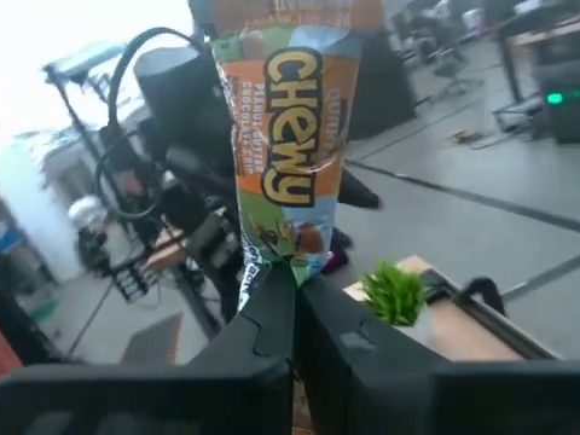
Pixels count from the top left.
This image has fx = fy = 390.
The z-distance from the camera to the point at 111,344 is 3166 mm.
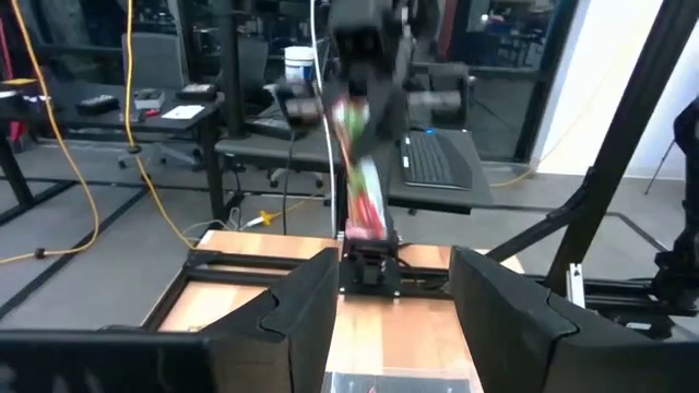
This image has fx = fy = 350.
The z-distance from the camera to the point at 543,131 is 3141 mm.
